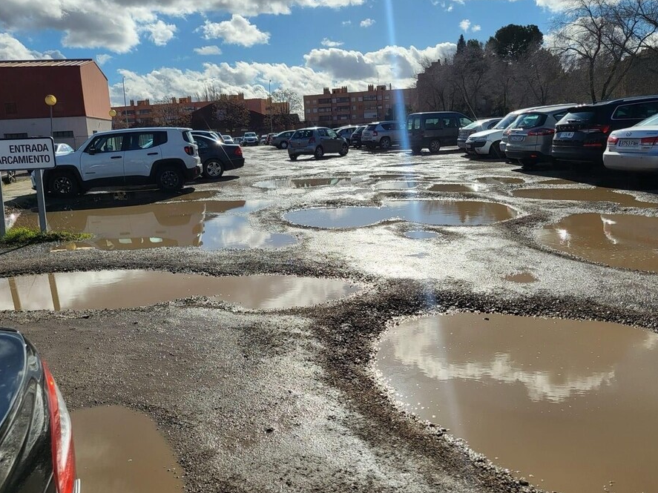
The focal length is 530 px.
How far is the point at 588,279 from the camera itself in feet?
18.0

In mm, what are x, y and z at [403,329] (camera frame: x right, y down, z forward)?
(611, 685, 4427)

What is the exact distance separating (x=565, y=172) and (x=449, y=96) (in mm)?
47399

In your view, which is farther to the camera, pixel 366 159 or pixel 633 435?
pixel 366 159

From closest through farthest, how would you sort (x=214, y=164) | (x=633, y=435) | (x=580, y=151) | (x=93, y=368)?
(x=633, y=435)
(x=93, y=368)
(x=580, y=151)
(x=214, y=164)

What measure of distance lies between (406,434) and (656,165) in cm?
962

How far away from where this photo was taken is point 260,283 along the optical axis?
227 inches

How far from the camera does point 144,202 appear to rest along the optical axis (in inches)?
497

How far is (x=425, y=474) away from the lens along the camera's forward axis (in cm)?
262

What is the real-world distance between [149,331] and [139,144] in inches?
410

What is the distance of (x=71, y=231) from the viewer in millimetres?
9258

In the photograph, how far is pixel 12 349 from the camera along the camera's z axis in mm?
1868

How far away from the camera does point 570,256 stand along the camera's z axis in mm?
6369

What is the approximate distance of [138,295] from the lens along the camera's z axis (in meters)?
5.54

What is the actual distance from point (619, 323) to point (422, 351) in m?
1.71

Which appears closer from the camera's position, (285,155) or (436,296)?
(436,296)

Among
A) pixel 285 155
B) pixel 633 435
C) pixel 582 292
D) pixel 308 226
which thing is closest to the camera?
pixel 633 435

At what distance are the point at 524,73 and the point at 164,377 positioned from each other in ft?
157

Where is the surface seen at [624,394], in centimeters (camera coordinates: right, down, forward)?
(186, 93, 341)

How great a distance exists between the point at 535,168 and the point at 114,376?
50.4 ft

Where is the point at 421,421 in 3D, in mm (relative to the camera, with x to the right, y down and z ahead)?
(540, 1020, 3138)

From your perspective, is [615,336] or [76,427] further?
[615,336]

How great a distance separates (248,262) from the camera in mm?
6595
